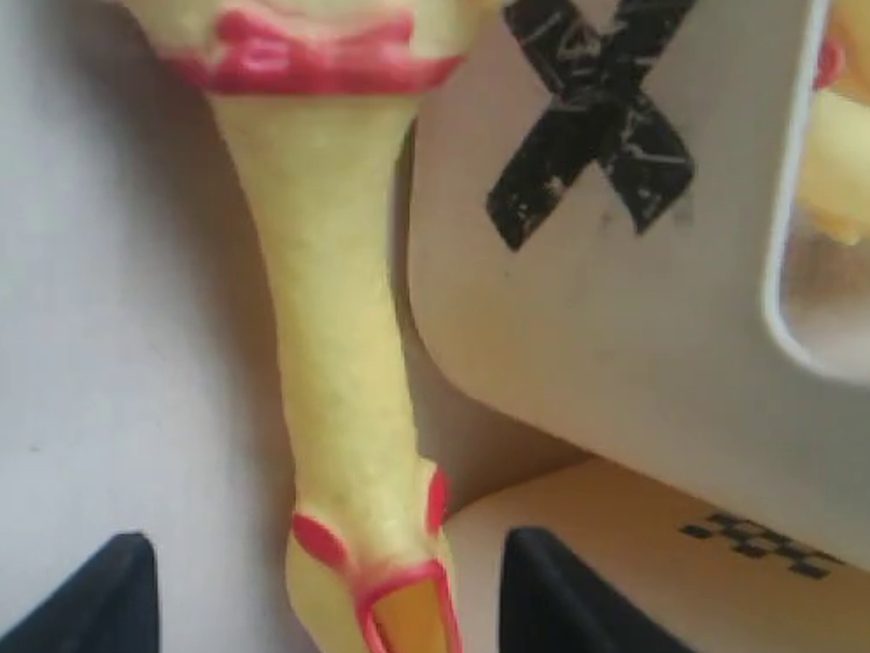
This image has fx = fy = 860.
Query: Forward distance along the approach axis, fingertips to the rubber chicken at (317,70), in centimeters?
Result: 4
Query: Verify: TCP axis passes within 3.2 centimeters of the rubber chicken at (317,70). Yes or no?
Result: no
